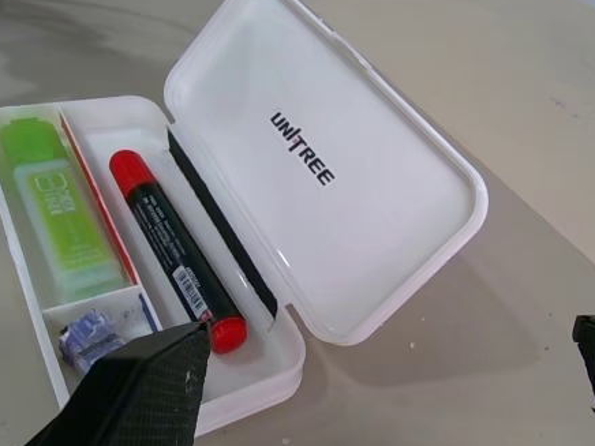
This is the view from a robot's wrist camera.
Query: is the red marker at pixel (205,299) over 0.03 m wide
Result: No.
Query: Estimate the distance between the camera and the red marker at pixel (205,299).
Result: 0.21 m.
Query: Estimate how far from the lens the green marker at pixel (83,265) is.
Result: 0.22 m.
